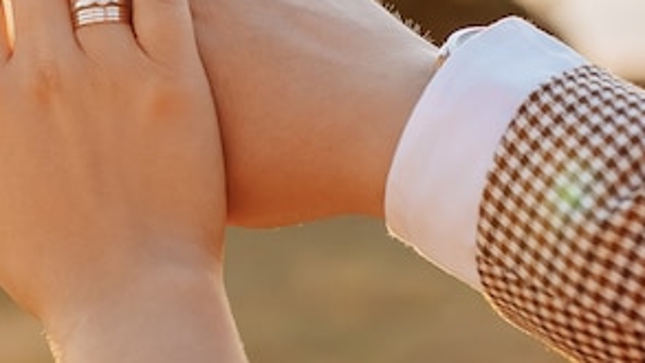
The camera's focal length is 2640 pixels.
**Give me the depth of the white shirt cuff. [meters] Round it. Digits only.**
0.85

